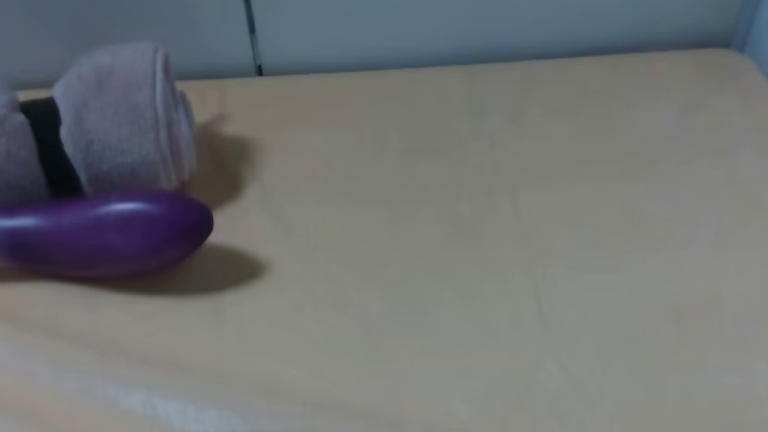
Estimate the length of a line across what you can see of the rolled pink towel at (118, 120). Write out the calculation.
Actual span ≈ 8.2 cm
Edges: (59, 130), (191, 109)
Apparent span = √((191 − 59)² + (130 − 109)²) = 134 px
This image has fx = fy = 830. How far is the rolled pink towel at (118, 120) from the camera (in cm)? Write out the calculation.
Depth = focal length × actual span ÷ apparent span = 830 × 8.2 ÷ 134 = 50.8 cm
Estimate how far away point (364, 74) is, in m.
0.690
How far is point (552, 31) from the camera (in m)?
0.707
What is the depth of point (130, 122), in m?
0.521
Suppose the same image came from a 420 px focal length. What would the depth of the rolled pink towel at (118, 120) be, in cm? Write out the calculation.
Depth = focal length × actual span ÷ apparent span = 420 × 8.2 ÷ 134 = 25.7 cm
